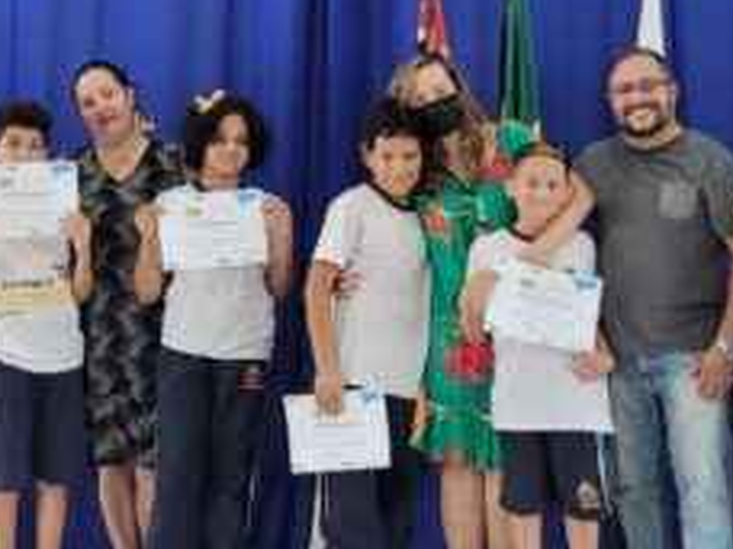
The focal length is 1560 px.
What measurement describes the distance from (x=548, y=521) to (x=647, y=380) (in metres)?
0.79

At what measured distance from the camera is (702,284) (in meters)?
3.60

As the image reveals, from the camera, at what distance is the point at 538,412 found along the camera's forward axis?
11.4ft

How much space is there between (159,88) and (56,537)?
1327mm

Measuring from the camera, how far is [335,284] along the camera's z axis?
12.0ft

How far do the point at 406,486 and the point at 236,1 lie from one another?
60.1 inches

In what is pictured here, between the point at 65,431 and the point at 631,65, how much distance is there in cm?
164

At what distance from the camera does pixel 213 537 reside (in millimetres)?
3876

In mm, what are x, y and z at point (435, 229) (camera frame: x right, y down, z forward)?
(162, -106, 3652)

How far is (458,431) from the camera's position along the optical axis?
362 centimetres

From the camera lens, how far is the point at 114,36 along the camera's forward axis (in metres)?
4.53

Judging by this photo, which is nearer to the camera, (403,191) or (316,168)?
(403,191)

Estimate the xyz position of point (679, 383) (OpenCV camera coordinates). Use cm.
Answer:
(72, 25, 359)

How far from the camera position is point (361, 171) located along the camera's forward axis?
439 cm

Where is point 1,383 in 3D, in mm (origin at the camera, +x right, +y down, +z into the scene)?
(-895, 266, 3861)

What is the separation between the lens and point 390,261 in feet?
11.9

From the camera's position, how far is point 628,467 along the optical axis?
12.2 ft

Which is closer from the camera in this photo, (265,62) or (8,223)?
(8,223)

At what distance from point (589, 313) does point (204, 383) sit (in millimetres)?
992

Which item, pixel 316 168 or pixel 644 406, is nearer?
pixel 644 406

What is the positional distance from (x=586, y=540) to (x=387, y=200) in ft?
2.95
